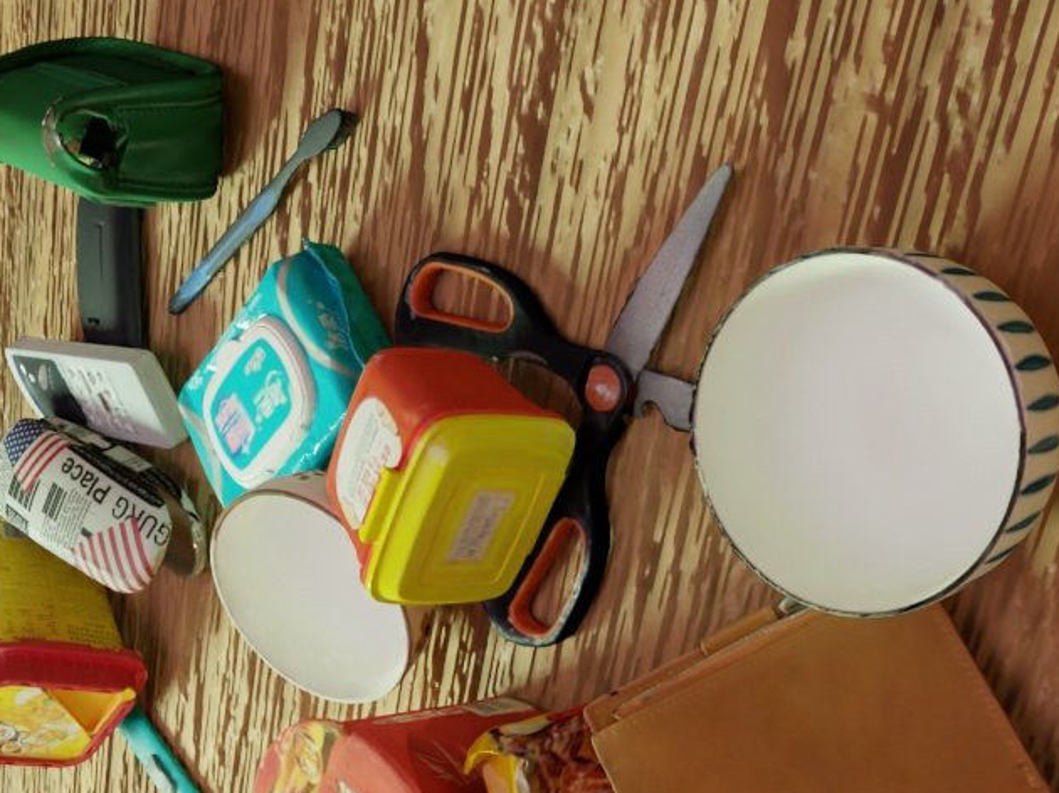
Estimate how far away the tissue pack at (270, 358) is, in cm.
75.0
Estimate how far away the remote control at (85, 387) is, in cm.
90.1
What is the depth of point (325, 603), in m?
0.690
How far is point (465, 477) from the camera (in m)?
0.592
